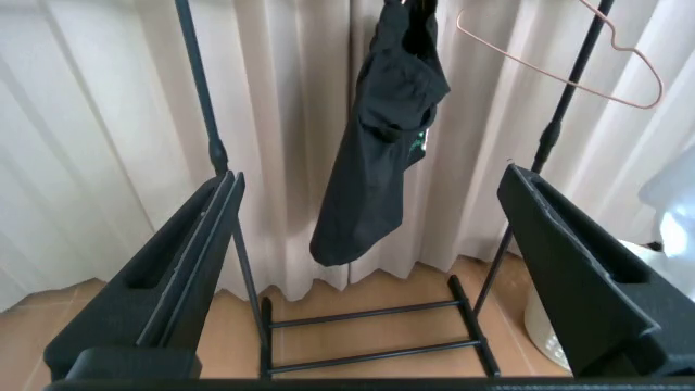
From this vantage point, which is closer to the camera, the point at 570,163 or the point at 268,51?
the point at 268,51

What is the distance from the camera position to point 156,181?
105.6 centimetres

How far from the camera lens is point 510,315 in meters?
1.378

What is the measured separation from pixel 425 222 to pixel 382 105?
869 mm

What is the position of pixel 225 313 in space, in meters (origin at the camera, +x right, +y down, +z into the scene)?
(-0.450, 0.452, 1.386)

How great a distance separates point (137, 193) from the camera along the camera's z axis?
108.3 cm

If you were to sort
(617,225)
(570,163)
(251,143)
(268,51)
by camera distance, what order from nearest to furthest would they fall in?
(268,51)
(251,143)
(570,163)
(617,225)

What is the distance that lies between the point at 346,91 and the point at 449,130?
37.1cm

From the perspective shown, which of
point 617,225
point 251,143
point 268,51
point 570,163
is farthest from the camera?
point 617,225

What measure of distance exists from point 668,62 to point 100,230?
5.992 ft

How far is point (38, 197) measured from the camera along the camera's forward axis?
42.96 inches

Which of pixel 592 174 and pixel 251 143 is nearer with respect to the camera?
pixel 251 143

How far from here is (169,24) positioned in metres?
0.768

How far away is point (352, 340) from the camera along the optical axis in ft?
4.277

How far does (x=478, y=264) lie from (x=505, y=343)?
0.361 meters

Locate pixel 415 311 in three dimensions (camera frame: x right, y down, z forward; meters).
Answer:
(0.291, 0.446, 1.389)

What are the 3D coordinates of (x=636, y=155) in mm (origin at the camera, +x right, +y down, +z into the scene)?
(1036, -145, 1227)

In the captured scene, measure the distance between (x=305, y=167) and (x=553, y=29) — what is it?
77.4 cm

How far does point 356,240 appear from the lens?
2.251 ft

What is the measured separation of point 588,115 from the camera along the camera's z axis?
3.595 feet

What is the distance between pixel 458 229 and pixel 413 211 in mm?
233

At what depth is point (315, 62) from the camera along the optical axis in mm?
891

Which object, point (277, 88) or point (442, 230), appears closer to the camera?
point (277, 88)
